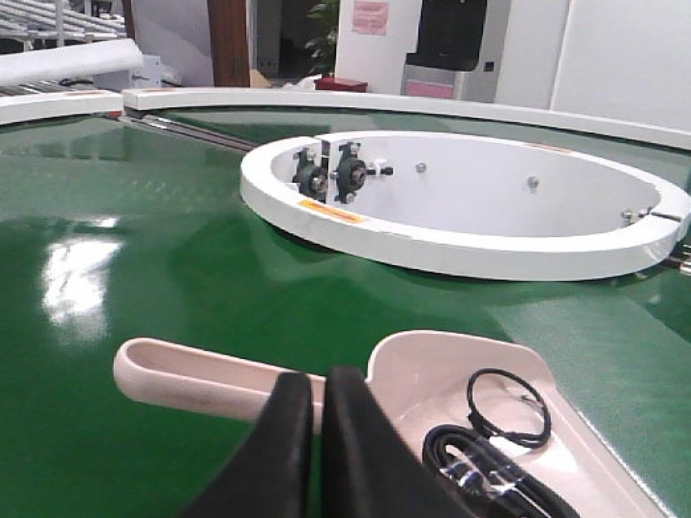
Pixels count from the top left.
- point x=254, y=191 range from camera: 75.1 cm.
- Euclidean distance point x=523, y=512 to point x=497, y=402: 12.5 cm.
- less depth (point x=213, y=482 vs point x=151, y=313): Point x=213, y=482.
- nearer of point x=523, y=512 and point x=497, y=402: Point x=523, y=512.
